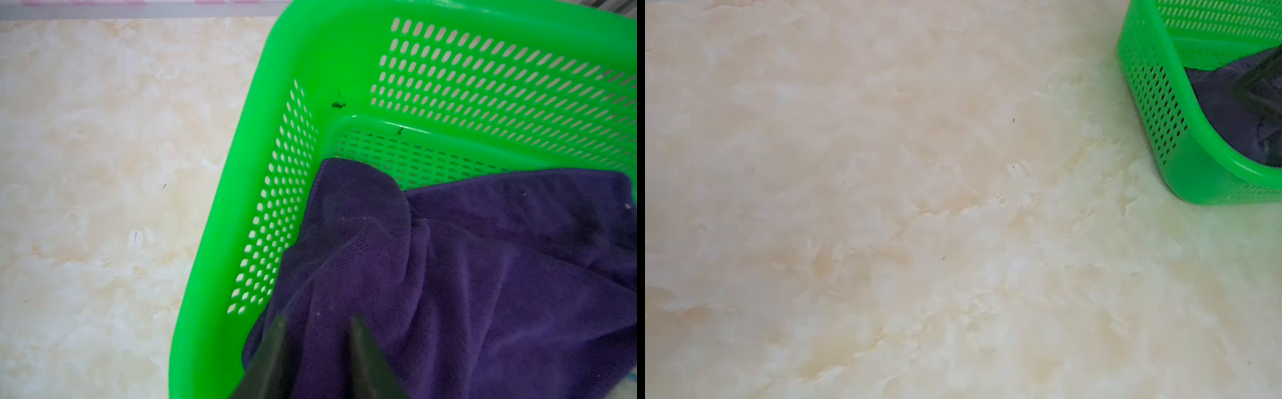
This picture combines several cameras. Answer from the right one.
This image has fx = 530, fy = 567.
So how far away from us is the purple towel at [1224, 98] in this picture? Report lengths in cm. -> 41 cm
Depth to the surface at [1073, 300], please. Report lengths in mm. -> 392 mm
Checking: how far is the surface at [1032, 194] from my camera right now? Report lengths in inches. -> 17 in
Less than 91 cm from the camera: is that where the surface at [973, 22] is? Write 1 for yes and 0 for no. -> 1
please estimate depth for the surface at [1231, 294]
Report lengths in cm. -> 43 cm
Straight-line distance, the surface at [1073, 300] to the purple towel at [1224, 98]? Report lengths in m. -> 0.20 m
